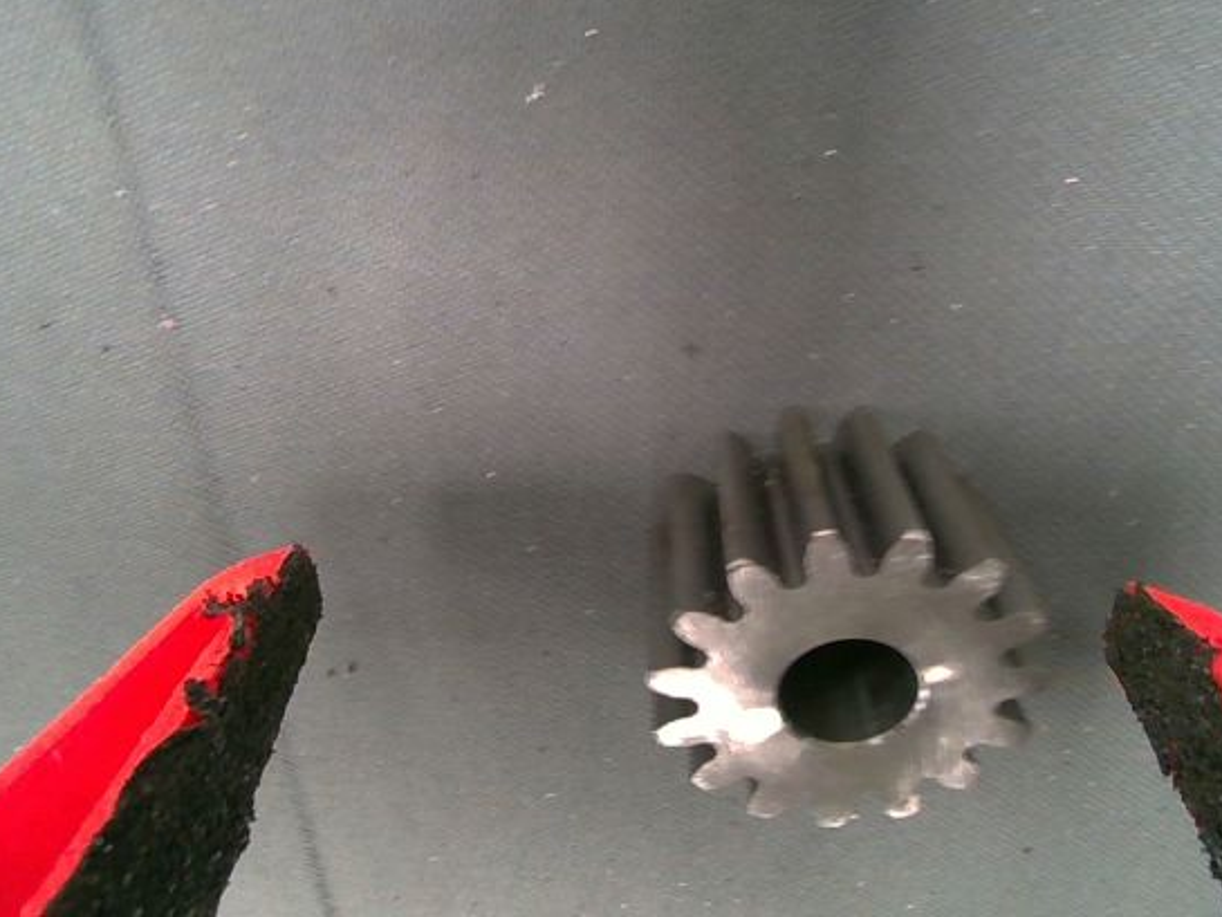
What width must the gripper clear to close on the gear? In centimetres, please.
3.7cm

I need the actual distance from the gear to the mat, not the on-screen one. In centimetres, please.
6.1cm

